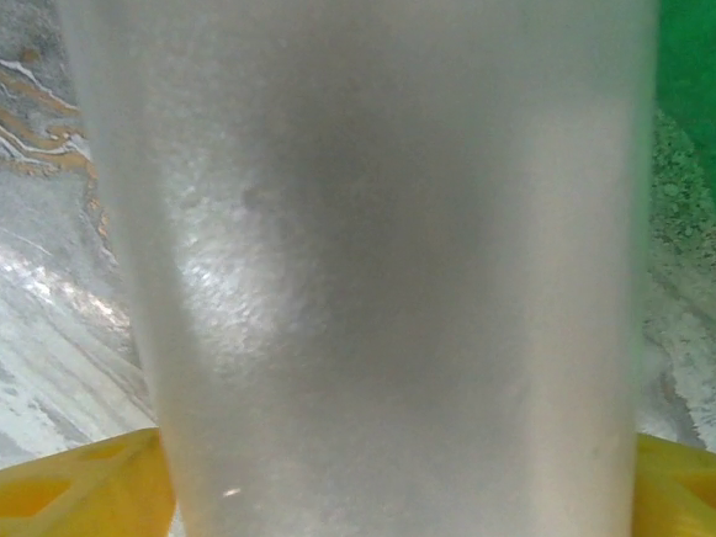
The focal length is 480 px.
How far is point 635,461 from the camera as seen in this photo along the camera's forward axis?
72 mm

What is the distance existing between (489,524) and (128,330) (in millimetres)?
78

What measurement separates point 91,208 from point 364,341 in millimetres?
63

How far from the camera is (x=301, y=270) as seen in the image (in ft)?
0.220

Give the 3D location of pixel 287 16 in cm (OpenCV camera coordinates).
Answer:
(-0.9, -3.2, 6.1)

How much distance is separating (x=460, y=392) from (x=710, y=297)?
0.077 metres

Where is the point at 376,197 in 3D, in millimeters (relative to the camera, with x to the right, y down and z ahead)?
(3, -10, 65)

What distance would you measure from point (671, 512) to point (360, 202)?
5.7cm

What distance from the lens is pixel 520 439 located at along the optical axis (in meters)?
0.070

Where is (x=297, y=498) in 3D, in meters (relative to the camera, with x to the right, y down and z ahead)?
(-0.009, 0.035, 0.073)

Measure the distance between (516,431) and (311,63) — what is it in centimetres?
5.9

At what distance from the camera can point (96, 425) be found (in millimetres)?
106

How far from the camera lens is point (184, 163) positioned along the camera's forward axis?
66 mm

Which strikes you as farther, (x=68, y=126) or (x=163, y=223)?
(x=68, y=126)

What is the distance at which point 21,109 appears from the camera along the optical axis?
0.089m

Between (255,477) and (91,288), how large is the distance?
0.175ft

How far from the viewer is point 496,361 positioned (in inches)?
2.70

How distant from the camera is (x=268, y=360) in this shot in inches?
2.73

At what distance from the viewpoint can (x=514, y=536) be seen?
0.072m

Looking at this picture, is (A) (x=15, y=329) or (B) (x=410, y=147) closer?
(B) (x=410, y=147)
